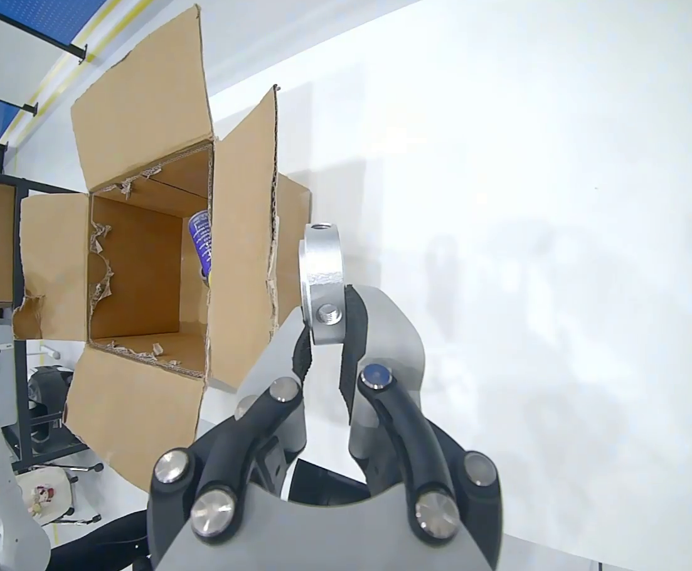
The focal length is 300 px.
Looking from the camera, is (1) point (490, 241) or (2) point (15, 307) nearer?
(1) point (490, 241)

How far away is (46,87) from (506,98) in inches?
126.96

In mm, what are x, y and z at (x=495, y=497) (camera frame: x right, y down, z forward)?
(33, 47, 65)

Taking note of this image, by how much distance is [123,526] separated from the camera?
84.2 centimetres

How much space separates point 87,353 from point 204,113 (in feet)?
1.259

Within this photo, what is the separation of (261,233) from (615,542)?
0.414 m

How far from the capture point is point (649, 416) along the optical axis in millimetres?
247

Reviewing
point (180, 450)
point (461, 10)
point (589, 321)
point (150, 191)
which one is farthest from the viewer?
point (150, 191)

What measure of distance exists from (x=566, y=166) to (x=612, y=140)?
43mm

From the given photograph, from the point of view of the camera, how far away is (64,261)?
44.6cm

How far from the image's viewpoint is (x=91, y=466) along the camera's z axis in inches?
69.60

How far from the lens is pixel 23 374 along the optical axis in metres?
0.701

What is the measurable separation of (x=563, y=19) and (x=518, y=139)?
5.09 inches

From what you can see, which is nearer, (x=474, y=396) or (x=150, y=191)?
(x=474, y=396)

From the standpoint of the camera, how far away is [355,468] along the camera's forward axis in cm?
39.3

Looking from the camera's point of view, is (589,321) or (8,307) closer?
(589,321)

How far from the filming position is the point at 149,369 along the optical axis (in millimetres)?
351

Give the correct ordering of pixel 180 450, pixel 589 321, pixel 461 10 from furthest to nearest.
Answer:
pixel 461 10
pixel 589 321
pixel 180 450

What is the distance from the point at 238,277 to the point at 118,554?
1.069 meters

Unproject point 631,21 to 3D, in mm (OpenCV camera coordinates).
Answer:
(269, -249, 257)

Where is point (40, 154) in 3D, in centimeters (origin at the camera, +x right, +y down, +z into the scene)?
(-229.1, -98.4, 211.9)

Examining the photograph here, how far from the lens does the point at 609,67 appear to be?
26.9 centimetres

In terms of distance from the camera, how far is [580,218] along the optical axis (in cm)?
27.9
